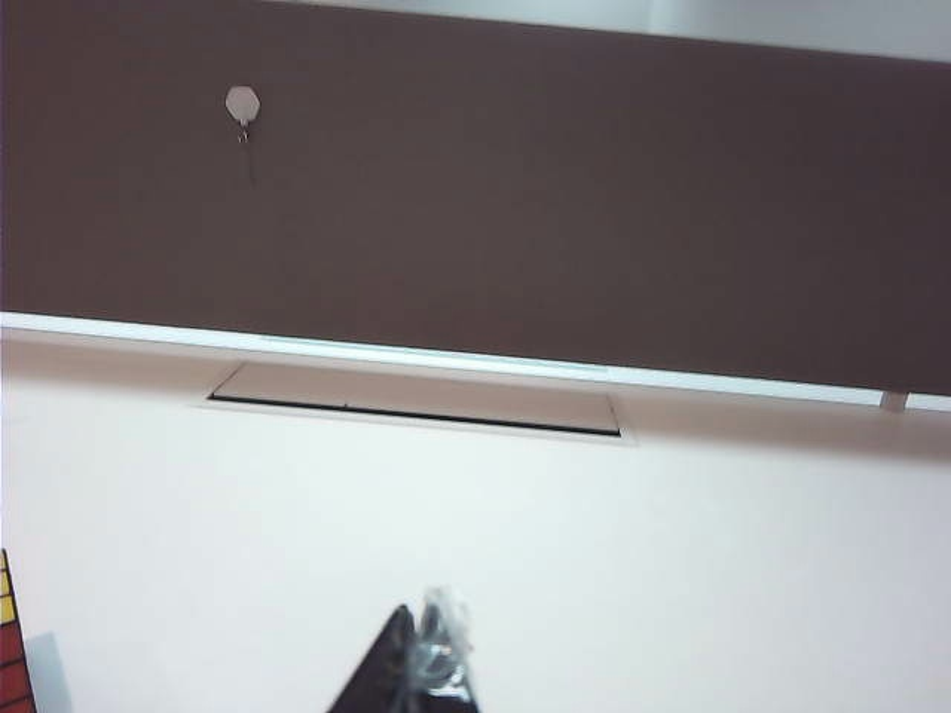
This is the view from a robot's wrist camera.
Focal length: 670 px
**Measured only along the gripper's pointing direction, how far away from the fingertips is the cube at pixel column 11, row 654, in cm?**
Estimated 9.8 cm.

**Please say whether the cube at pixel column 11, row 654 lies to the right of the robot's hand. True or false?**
False

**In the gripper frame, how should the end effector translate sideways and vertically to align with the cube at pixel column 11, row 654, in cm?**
Shift 18.0 cm left and 15.8 cm down.

